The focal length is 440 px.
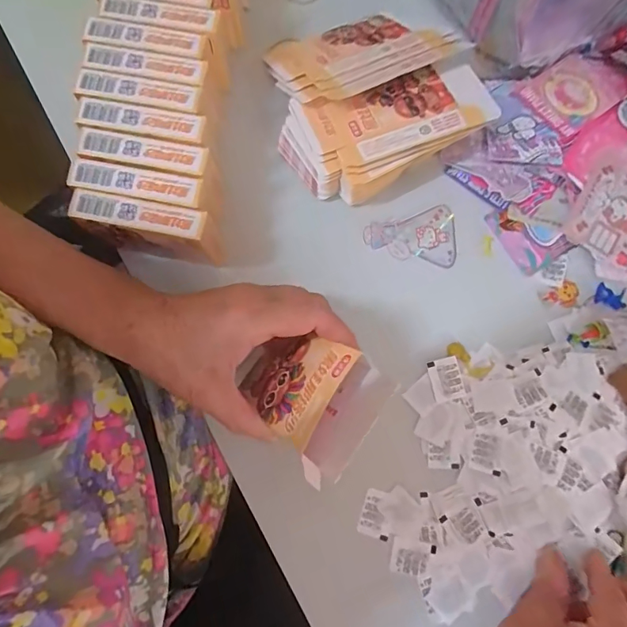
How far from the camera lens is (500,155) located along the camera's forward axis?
1.205ft

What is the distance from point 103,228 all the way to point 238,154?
0.119 metres

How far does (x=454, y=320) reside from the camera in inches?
13.80

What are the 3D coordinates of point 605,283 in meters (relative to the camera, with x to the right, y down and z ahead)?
(0.237, -0.024, 0.358)

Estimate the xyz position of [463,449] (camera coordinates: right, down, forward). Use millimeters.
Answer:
(111, 101, 327)

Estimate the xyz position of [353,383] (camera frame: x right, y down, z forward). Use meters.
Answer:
(0.024, 0.043, 0.268)

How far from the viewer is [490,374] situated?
1.113 feet

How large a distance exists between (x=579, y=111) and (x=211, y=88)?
31.0cm

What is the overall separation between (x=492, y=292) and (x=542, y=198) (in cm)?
9.2

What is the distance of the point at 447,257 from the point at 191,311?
21.4 cm

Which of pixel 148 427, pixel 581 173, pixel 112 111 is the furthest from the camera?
pixel 581 173

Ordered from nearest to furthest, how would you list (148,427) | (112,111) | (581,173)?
(148,427), (112,111), (581,173)

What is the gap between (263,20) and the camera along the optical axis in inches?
15.47

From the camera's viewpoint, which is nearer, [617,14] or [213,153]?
[213,153]

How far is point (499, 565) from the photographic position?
313 millimetres

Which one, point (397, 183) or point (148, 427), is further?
point (397, 183)

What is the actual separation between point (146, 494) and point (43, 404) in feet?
0.266

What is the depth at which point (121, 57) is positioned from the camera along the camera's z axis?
31.5 centimetres

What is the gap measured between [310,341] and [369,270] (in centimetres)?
10.0

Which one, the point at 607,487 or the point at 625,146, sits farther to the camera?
the point at 625,146

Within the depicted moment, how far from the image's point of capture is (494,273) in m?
0.359

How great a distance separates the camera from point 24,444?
7.79 inches

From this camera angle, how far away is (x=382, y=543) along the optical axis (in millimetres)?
314
